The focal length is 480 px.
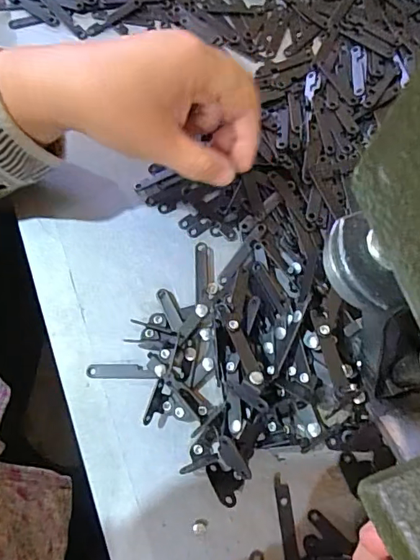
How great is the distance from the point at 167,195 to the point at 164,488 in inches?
7.85

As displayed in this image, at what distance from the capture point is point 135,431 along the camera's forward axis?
0.299 m

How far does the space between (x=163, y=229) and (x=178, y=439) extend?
0.474 ft

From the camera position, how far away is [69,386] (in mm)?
308

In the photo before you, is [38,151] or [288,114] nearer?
[38,151]

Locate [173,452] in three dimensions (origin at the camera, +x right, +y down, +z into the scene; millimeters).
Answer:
(-23, 108, 295)

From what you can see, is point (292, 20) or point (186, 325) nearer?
point (186, 325)

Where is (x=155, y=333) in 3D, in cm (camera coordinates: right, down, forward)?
(-3.6, 3.5, 31.3)

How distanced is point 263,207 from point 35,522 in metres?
0.303

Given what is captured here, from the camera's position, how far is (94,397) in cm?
30.5

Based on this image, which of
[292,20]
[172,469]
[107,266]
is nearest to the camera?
[172,469]

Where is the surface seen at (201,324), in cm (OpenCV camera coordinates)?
(-0.5, 2.9, 31.6)

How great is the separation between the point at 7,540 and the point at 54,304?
0.508ft

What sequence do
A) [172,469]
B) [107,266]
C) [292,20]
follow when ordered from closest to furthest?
[172,469] < [107,266] < [292,20]

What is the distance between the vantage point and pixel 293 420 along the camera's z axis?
299mm

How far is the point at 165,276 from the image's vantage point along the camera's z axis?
1.077 ft

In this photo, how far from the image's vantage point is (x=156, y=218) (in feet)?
1.128

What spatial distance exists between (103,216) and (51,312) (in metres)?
0.078

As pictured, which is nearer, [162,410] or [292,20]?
[162,410]

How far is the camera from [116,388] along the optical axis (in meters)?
0.307

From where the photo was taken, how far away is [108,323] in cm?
31.8

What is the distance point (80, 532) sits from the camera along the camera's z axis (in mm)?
519

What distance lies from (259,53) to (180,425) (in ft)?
0.980
